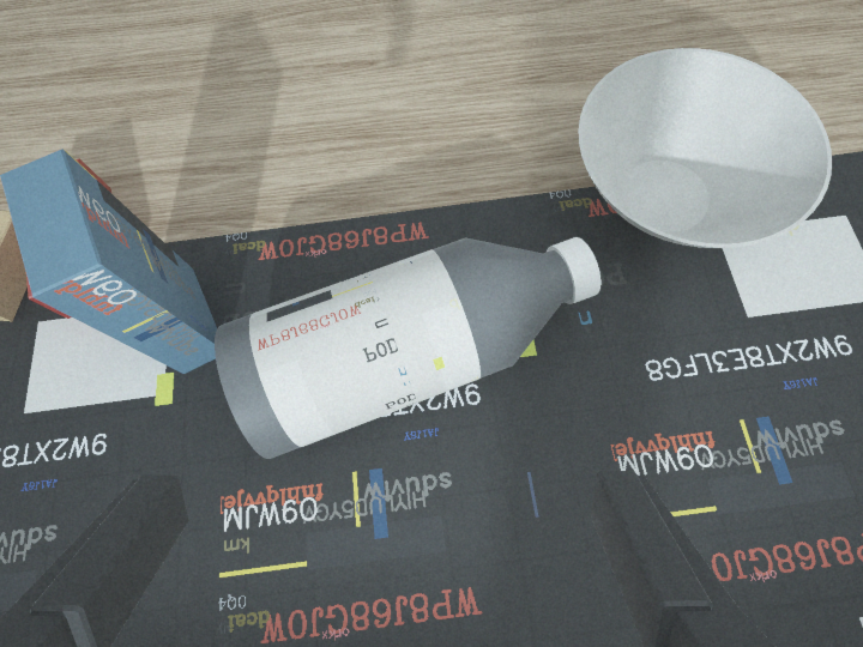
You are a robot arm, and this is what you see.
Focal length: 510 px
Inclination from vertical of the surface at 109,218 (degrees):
0
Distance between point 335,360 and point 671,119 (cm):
24
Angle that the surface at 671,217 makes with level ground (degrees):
0
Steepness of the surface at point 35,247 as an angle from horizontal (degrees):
0
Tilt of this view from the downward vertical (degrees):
20
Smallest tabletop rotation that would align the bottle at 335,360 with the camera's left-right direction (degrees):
21
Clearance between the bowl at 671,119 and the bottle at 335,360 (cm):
2
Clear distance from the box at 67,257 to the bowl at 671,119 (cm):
20
